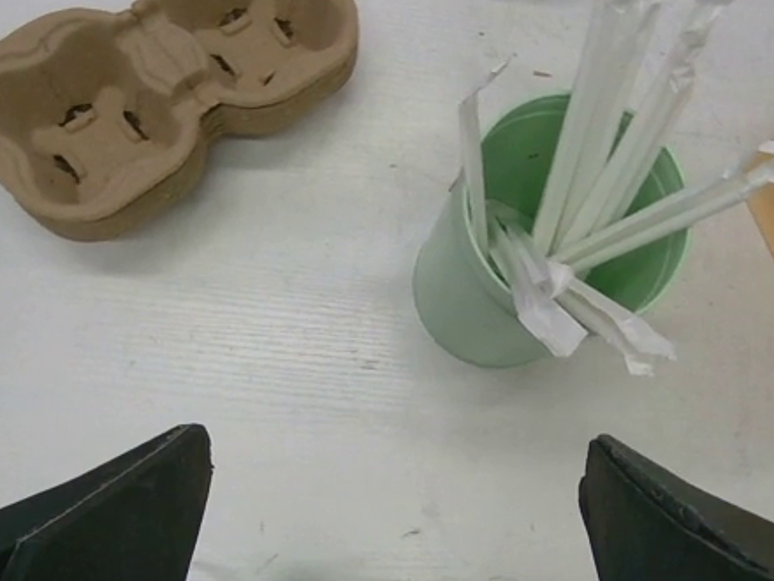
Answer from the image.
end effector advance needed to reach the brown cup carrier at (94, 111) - 27.6 centimetres
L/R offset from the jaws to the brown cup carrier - Left 18.4 centimetres
